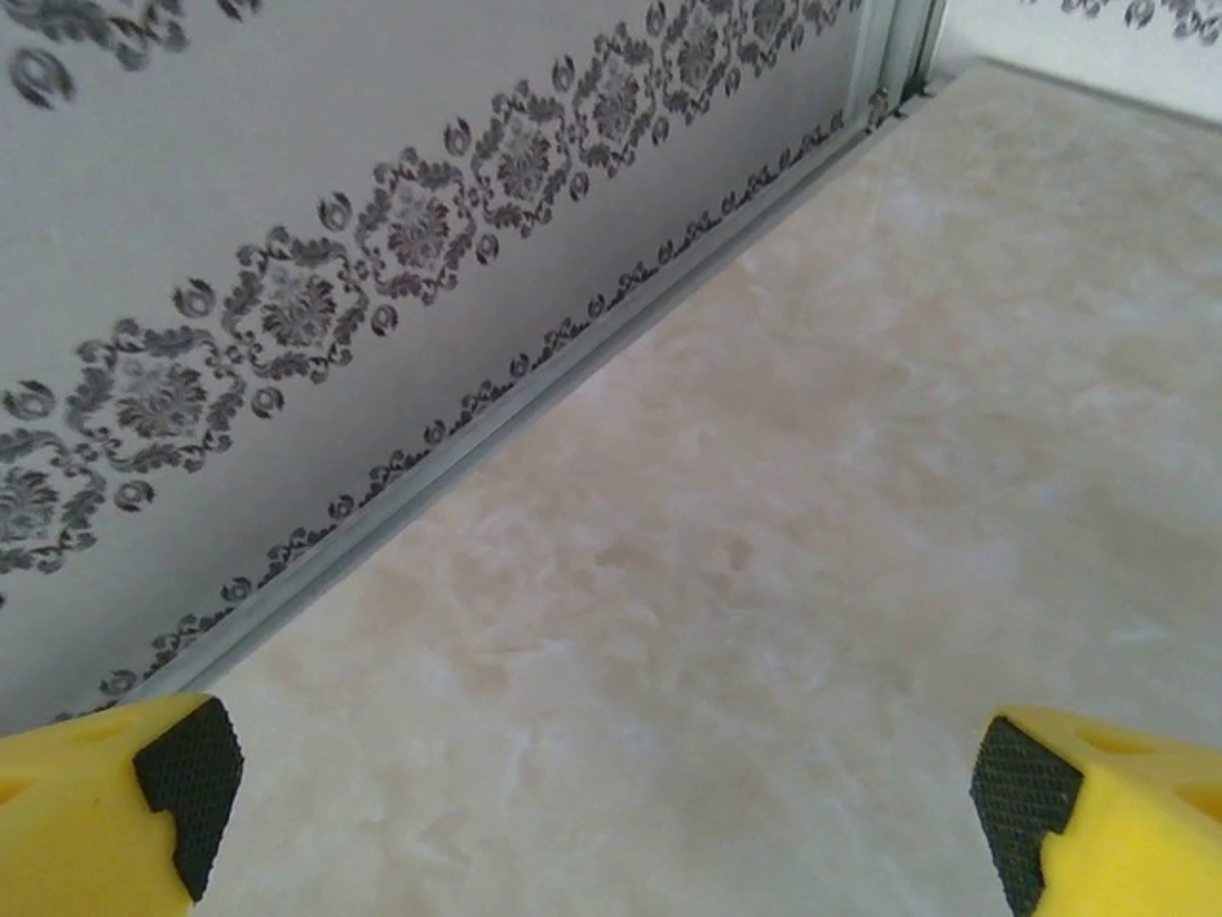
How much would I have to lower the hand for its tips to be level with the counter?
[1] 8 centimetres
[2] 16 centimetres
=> 2
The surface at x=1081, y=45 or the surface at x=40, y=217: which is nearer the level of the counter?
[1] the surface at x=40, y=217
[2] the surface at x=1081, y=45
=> 2
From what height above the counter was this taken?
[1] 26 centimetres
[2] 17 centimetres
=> 1
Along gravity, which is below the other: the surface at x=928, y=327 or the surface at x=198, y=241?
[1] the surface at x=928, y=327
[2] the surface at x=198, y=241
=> 1
